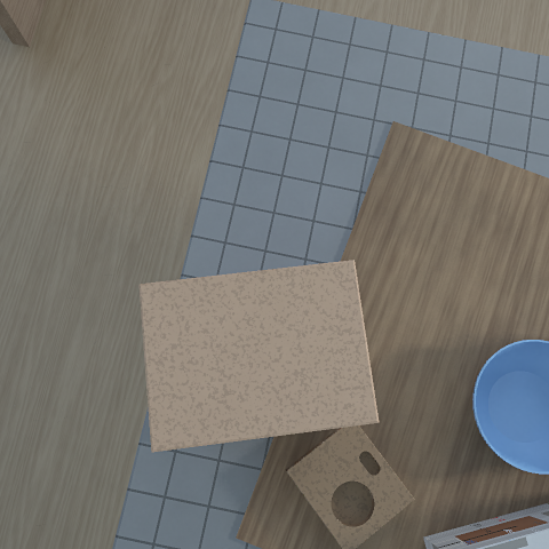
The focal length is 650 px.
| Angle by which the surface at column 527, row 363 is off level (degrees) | 45 |
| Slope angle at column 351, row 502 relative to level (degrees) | 0 |
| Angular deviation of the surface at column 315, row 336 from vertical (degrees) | 90 |
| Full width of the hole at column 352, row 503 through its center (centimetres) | 3.0 |
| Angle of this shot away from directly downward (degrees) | 13 |
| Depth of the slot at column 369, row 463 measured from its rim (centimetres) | 0.6 |
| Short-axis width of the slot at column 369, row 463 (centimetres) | 0.9 |
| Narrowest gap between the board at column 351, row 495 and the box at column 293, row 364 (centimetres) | 0.8 |
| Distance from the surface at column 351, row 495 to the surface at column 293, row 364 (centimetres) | 24.4 |
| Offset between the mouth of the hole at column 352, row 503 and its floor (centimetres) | 1.1 |
